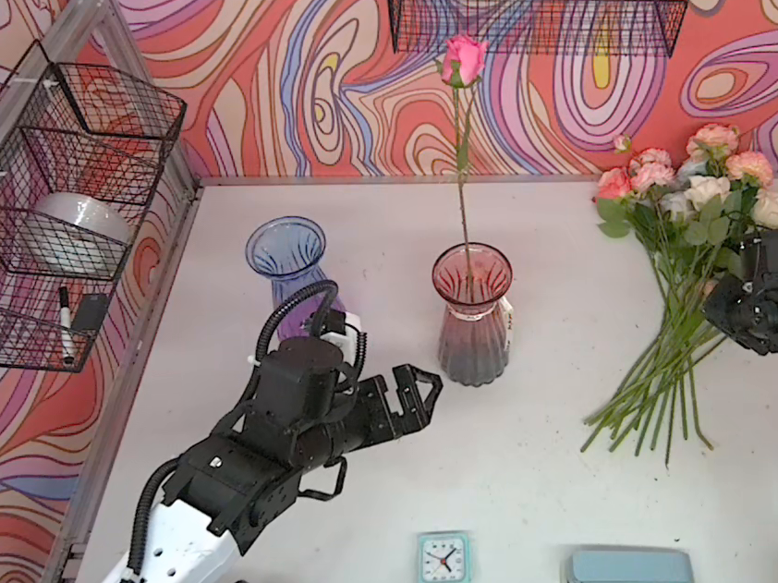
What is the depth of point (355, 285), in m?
1.105
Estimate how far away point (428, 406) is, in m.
0.695
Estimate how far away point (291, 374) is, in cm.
55.2
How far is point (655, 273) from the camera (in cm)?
110.1
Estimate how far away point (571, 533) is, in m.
0.844
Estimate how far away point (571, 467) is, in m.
0.899
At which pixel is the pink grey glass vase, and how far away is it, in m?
(472, 279), 0.893 m
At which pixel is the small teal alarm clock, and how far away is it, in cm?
(439, 552), 80.5 cm
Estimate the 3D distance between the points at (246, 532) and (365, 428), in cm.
16.2
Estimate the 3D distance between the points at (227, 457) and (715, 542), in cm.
60.6
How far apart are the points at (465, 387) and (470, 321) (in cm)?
15.0
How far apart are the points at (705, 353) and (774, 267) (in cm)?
25.8
